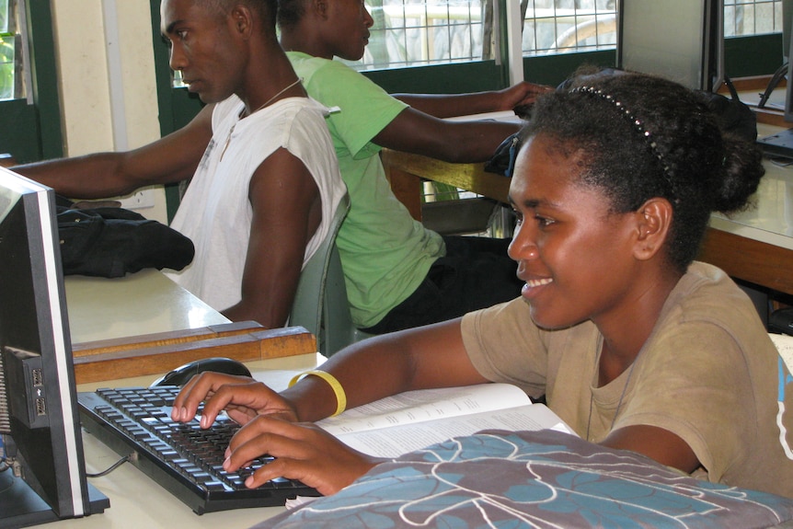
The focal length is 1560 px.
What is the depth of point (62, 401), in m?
1.643
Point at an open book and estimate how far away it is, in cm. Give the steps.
Pixel: (438, 417)
Edges: (320, 426), (552, 411)
Size in pixels = √((552 - 320)² + (426 - 411)²) = 232 px
Physical size ≈ 29.1 cm
Depth = focal length · physical size / size in pixels = 1560 · 29.1 / 232 = 195.7 cm
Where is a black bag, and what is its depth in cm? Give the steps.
Pixel: (117, 242)
Edges: (58, 233), (194, 251)
Size in pixels = √((194 - 58)² + (251 - 233)²) = 137 px
Physical size ≈ 23.4 cm
Depth = focal length · physical size / size in pixels = 1560 · 23.4 / 137 = 266.5 cm
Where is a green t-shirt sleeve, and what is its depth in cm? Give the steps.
Pixel: (353, 105)
Edges: (319, 59), (379, 149)
Size in pixels = √((379 - 319)² + (149 - 59)²) = 108 px
Physical size ≈ 22.8 cm
Depth = focal length · physical size / size in pixels = 1560 · 22.8 / 108 = 329.3 cm
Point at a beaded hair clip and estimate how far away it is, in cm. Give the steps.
Pixel: (633, 122)
Edges: (586, 86), (673, 186)
Size in pixels = √((673 - 586)² + (186 - 86)²) = 133 px
Physical size ≈ 16.4 cm
Depth = focal length · physical size / size in pixels = 1560 · 16.4 / 133 = 192.4 cm
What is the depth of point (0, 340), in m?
1.699
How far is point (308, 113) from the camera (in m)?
2.885
